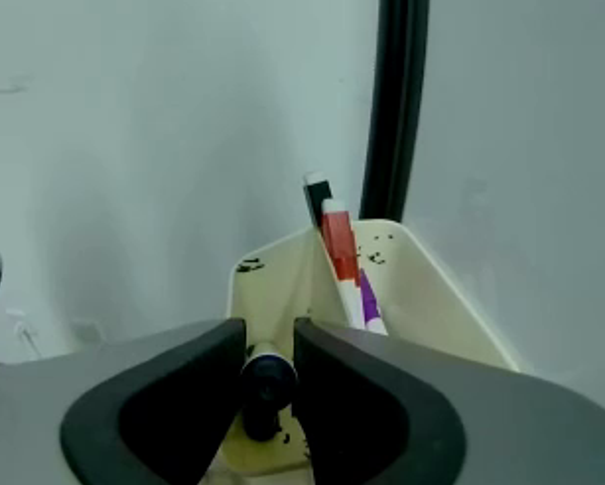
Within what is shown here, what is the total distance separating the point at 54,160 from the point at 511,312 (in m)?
0.775

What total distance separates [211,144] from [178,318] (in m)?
0.495

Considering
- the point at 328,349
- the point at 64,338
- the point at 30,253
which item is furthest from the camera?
the point at 64,338

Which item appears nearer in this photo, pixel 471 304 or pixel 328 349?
pixel 328 349

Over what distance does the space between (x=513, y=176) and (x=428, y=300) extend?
0.260 feet

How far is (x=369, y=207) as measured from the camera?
20.2 cm

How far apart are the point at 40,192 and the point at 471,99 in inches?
32.20

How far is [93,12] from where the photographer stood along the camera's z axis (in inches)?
14.88

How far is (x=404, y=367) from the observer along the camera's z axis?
0.246ft

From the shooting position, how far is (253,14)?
439 mm

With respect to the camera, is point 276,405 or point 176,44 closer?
point 276,405

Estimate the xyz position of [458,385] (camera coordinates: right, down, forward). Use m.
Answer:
(0.035, 0.034, 0.065)

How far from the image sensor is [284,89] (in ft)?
1.722

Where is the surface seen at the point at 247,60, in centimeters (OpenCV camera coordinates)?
(-10.2, -34.1, 48.3)

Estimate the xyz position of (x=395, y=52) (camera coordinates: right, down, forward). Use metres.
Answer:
(0.056, -0.106, 0.145)

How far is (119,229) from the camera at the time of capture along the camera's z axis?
62.9cm

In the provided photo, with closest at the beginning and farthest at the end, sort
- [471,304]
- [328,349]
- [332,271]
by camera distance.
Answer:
1. [328,349]
2. [471,304]
3. [332,271]

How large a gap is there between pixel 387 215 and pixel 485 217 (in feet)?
0.283

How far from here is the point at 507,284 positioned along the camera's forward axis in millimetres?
101

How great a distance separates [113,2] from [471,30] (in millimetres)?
627

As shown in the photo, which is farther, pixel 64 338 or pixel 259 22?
pixel 64 338

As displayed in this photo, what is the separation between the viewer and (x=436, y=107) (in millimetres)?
133

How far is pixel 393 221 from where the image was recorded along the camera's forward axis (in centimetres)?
19.1
